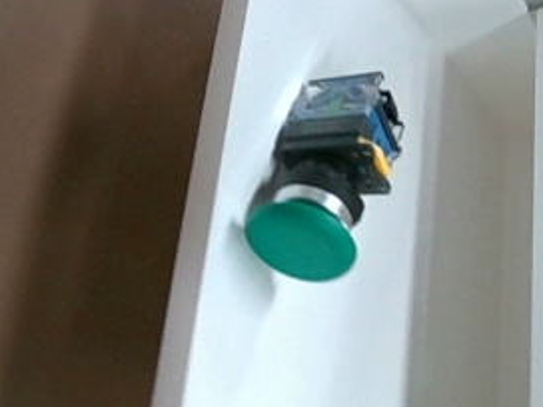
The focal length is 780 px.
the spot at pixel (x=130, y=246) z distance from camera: 34.0 cm
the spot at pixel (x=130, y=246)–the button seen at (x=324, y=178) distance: 11.3 cm
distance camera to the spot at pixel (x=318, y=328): 30.8 cm
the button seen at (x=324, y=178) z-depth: 26.4 cm
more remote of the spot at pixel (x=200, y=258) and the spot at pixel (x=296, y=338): the spot at pixel (x=296, y=338)
